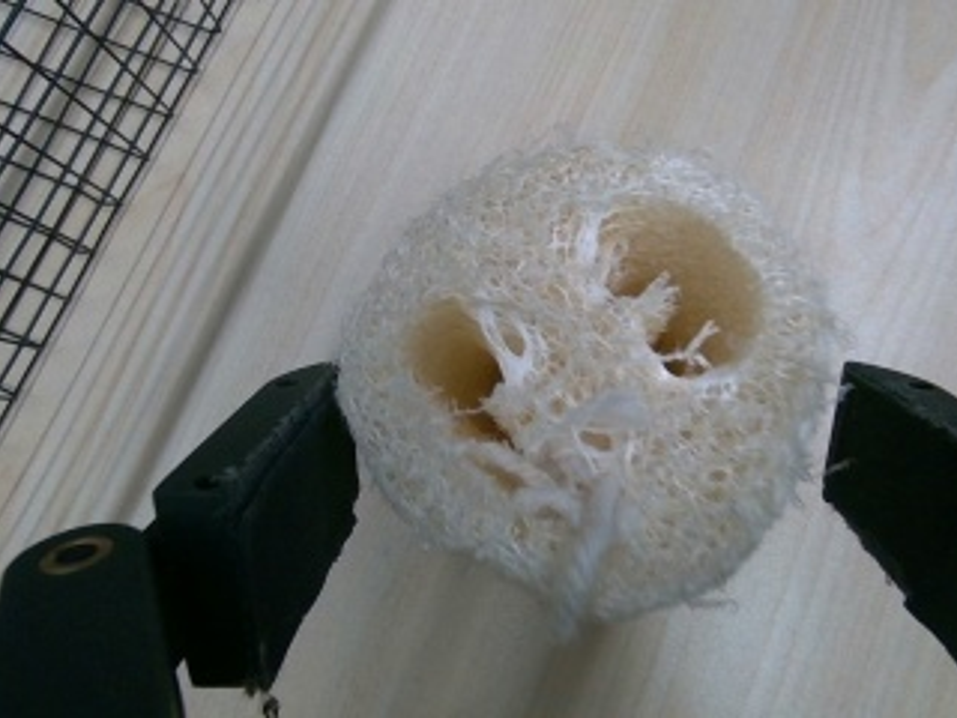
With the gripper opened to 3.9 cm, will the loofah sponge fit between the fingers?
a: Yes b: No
b
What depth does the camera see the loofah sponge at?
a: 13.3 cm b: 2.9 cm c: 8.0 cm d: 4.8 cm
c
